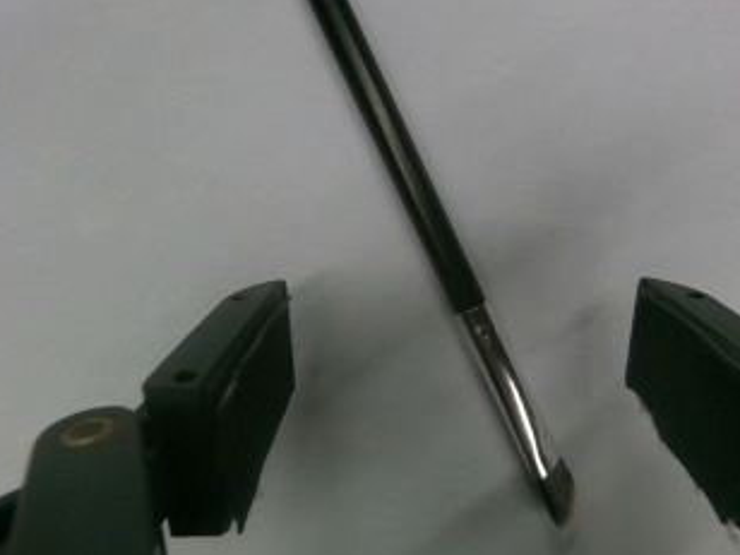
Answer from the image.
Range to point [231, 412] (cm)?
It's roughly 6.8 centimeters from the lens.
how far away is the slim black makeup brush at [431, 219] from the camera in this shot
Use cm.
That's 11.0 centimeters.
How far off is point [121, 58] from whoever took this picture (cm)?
The camera is 11.0 centimeters from point [121, 58].
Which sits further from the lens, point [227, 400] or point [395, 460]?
It would be point [395, 460].
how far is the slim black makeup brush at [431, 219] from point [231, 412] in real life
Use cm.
Just about 6.0 centimeters.
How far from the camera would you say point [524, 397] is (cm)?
The camera is 11.5 centimeters from point [524, 397].
